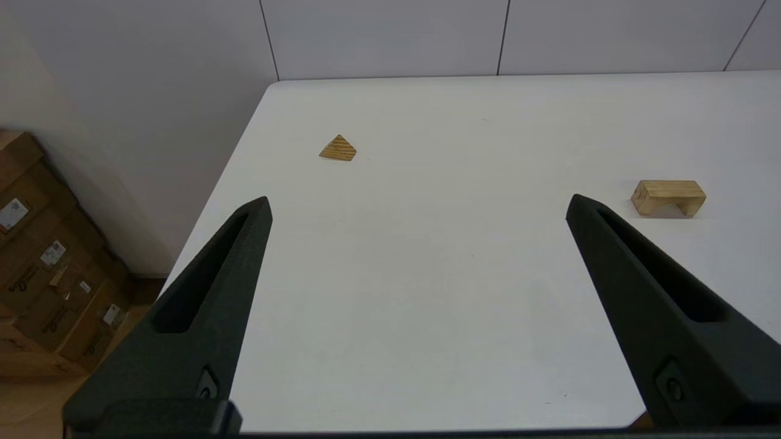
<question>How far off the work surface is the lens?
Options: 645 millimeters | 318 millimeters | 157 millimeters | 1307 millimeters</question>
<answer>318 millimeters</answer>
